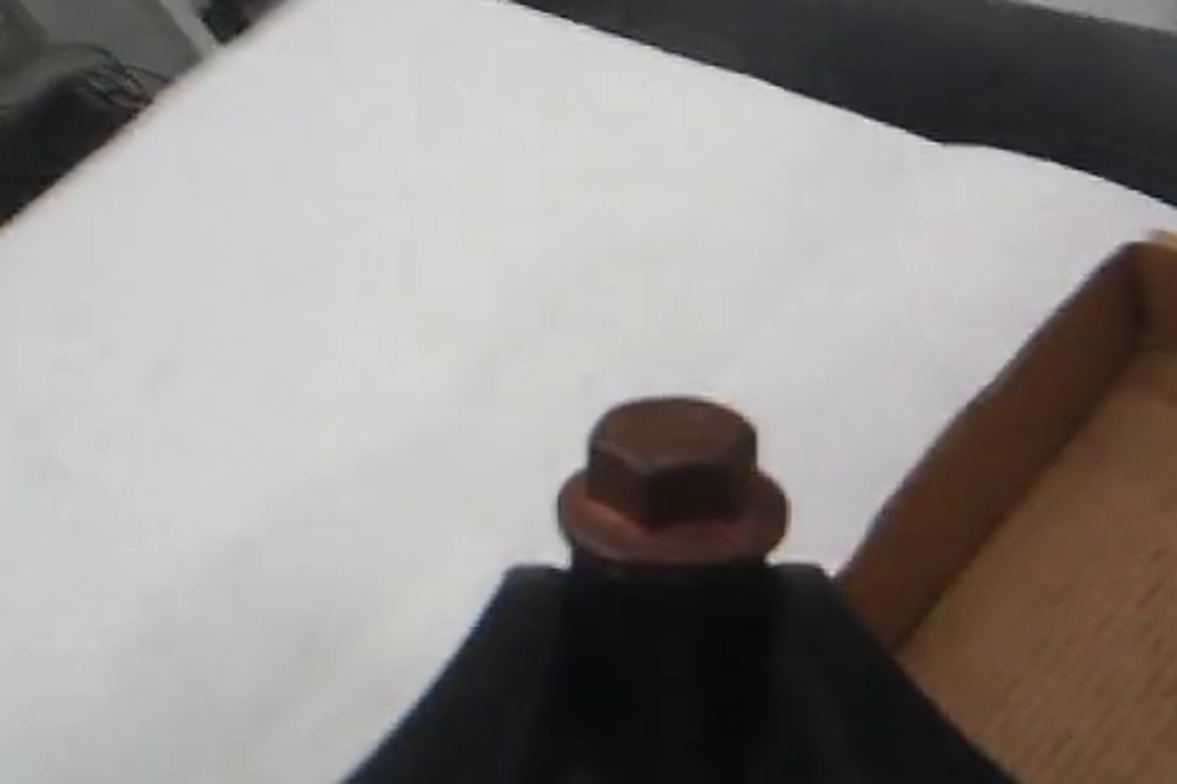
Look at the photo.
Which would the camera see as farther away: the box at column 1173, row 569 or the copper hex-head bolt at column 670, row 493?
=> the box
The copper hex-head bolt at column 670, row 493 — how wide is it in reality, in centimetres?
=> about 1.8 cm
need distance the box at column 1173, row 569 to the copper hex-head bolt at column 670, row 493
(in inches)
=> about 9.4 in
